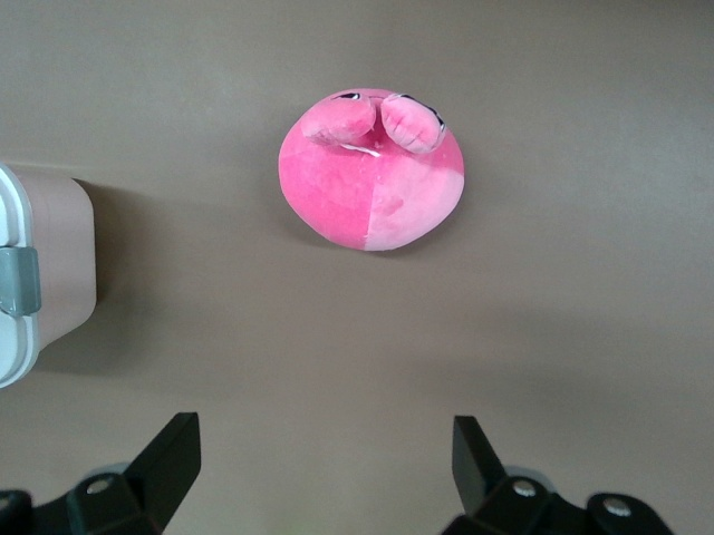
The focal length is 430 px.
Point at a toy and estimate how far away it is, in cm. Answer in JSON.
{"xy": [373, 166], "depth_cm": 37.7}
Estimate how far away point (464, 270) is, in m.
0.526
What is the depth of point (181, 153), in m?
0.518
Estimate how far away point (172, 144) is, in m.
0.517
